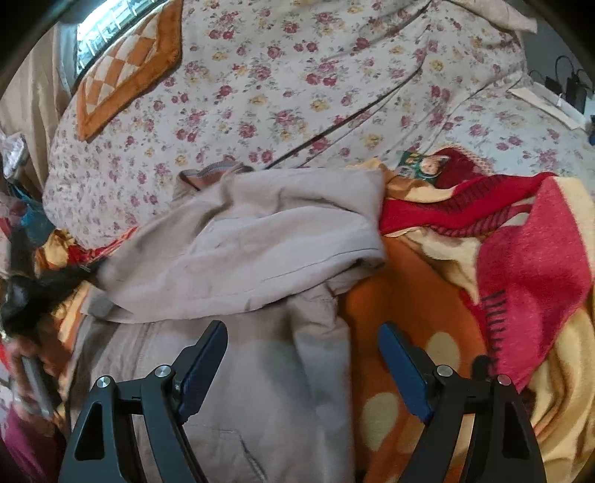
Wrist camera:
**Give me the direct distance from the point at column 268, row 381 to the point at column 365, row 275. I need it in cm. Don't use digits.**
eleven centimetres

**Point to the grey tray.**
grey tray not visible

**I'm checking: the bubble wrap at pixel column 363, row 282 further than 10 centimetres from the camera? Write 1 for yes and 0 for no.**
not found

**How far is the point at column 283, row 80 from where the picture was taken? I need it in cm. Don't use digits.**
twenty-eight centimetres

**Does the photo show a bed? Write 1 for yes and 0 for no.**
1

